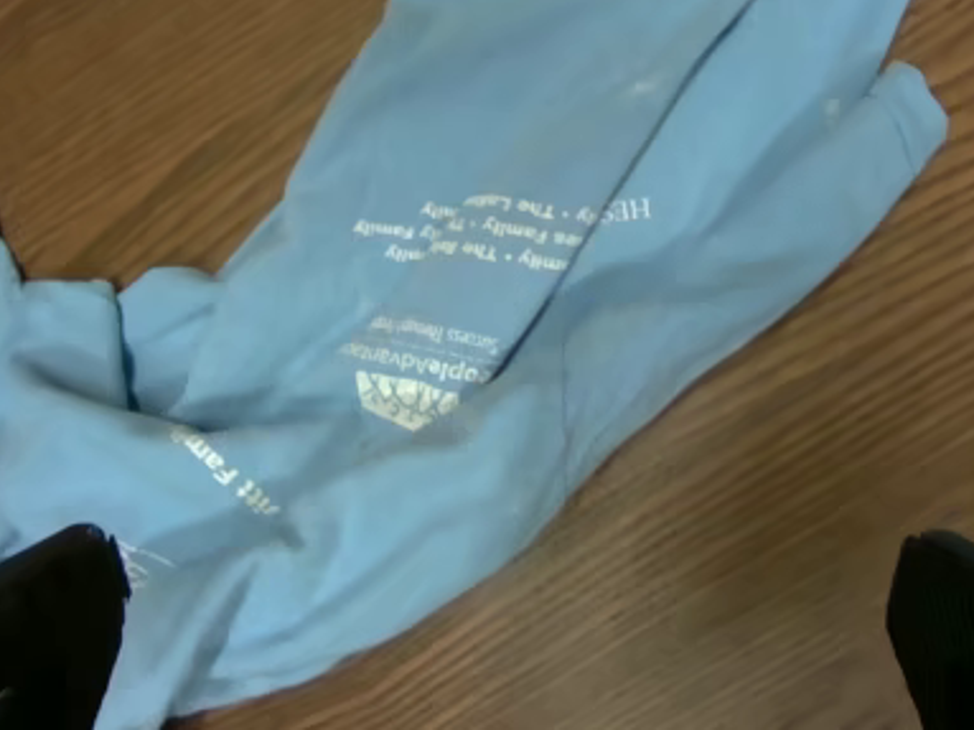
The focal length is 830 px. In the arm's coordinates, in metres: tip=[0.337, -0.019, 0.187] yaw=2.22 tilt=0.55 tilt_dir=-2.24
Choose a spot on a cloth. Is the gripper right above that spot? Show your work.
Cloth: at (624, 141)
Going straight down, the gripper lands at: (593, 428)
Error right in the image: about 0.012 m
Error up in the image: about 0.102 m
Image right, in the arm's axes = (cos(yaw), sin(yaw)) = (cos(2.22), sin(2.22)) = (-0.605, 0.797)
Image up, in the arm's axes = (-sin(yaw), cos(yaw)) = (-0.797, -0.605)
Move = error right * image right + error up * image up = 0.012 * (-0.605, 0.797) + 0.102 * (-0.797, -0.605) = (-0.089, -0.052) m
New position = tip + move = (0.337, -0.019) + (-0.089, -0.052) = (0.248, -0.071) m
Distance to move = sqrt((-0.089)^2 + (-0.052)^2) = 0.103 m
Lined up (within 0.02 m)? 0.103 >= 0.02, so no
